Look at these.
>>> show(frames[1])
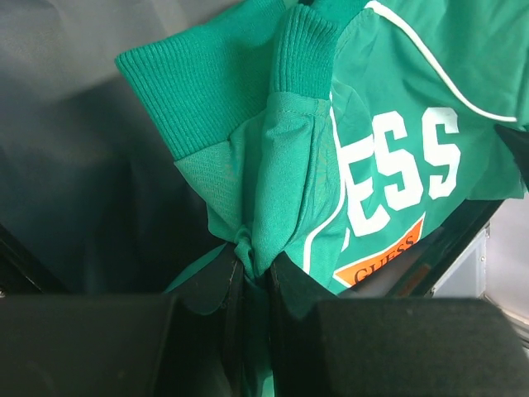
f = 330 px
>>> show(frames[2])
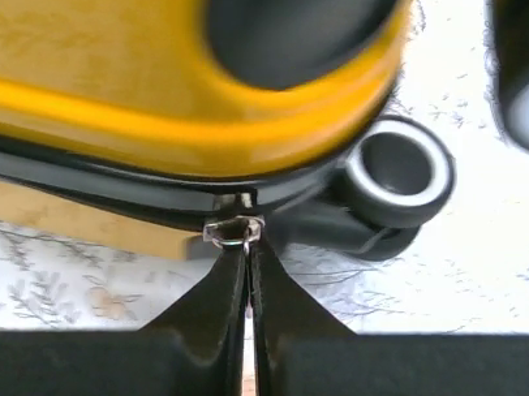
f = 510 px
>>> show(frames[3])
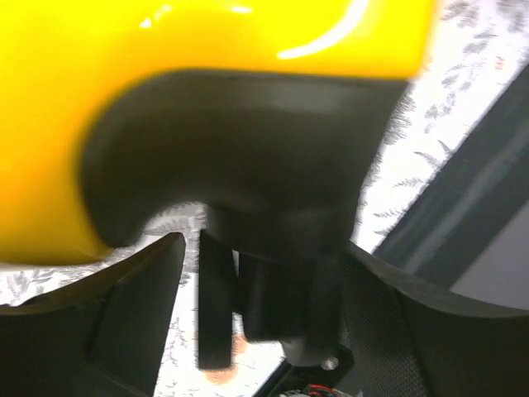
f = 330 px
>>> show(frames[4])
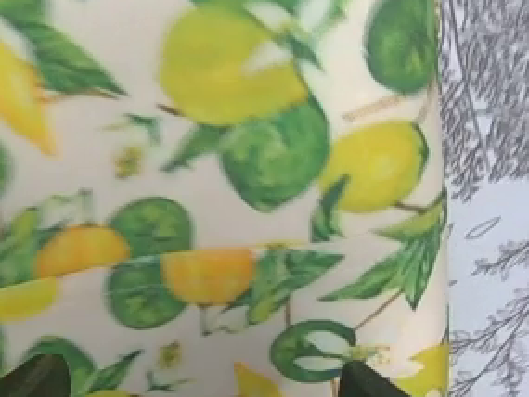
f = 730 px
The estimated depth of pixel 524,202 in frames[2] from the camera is 11 inches.
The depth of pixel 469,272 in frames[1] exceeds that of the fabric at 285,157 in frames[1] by 20 inches.
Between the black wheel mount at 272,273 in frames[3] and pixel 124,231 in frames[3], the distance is 2 inches.
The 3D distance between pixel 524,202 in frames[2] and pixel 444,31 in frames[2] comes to 5 inches.
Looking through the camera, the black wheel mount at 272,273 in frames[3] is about 4 inches away.
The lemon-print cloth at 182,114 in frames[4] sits 5 inches from the camera.
